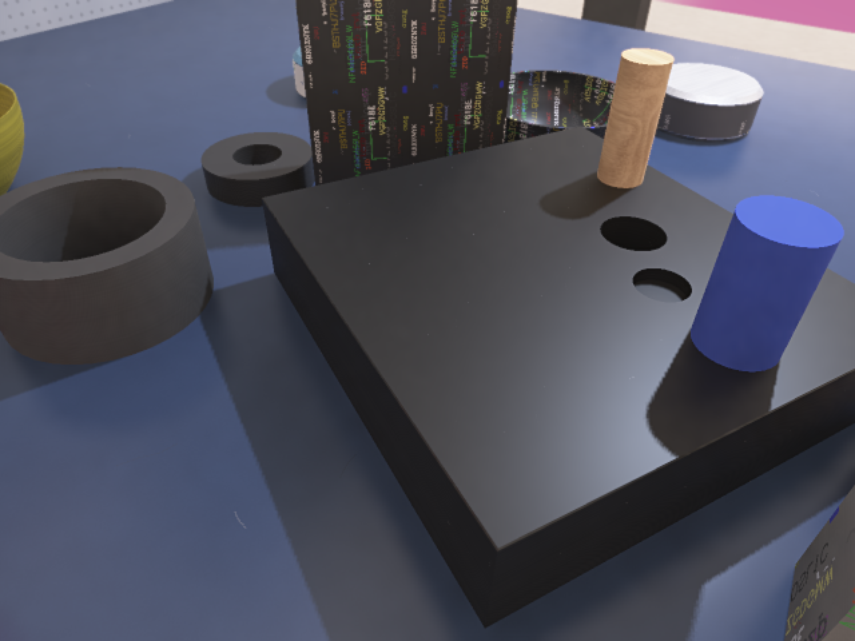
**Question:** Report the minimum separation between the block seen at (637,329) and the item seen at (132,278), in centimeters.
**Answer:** about 3.2 cm

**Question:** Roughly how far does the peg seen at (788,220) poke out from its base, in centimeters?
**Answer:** about 5.3 cm

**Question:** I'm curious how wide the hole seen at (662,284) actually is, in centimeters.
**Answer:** about 2.4 cm

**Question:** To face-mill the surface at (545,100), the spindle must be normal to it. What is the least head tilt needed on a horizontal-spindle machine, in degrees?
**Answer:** about 29 degrees

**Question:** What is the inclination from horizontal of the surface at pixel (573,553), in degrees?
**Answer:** about 90 degrees

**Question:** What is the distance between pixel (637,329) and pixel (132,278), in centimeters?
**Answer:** about 21.4 cm

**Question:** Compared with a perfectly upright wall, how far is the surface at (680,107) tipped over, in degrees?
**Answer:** about 0 degrees

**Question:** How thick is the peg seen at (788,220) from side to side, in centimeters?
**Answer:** about 3.2 cm

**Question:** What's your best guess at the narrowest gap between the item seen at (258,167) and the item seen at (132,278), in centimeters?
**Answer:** about 5.3 cm

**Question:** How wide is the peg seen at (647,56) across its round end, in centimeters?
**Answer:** about 2.4 cm

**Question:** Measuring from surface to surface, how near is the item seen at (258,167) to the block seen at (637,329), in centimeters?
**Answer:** about 7.2 cm

